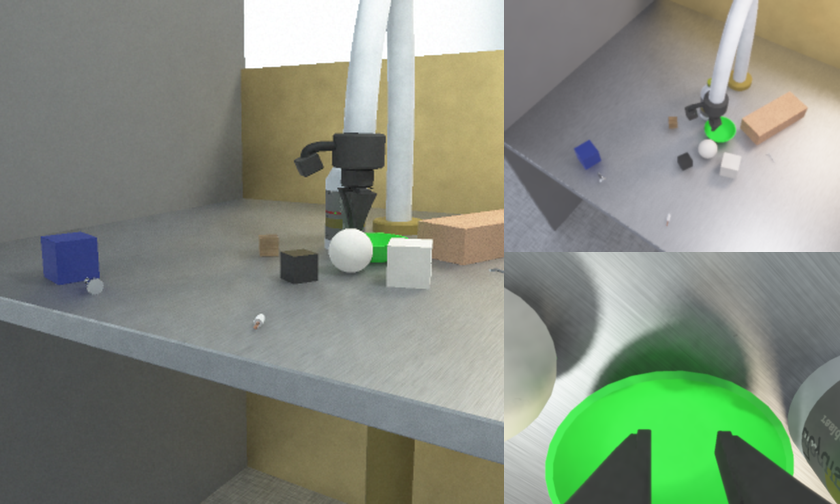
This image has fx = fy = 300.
nearest pick (the bowl at 676,448, the spot at pixel 598,393): the spot at pixel 598,393
the spot at pixel 561,334 camera distance: 12 centimeters
true distance the spot at pixel 569,415 to the bowl at 676,448: 6 centimeters
the spot at pixel 747,306 distance from viewpoint: 13 centimeters
depth at the spot at pixel 787,265: 12 centimeters
the spot at pixel 787,265 ↔ the spot at pixel 561,334 distance: 9 centimeters
